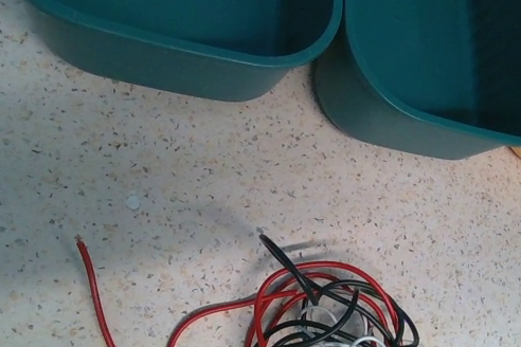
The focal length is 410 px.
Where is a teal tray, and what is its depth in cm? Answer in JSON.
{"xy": [208, 35], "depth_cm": 25.3}
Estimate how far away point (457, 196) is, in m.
0.307
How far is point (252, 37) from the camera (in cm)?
26.4
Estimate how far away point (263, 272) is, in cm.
24.0
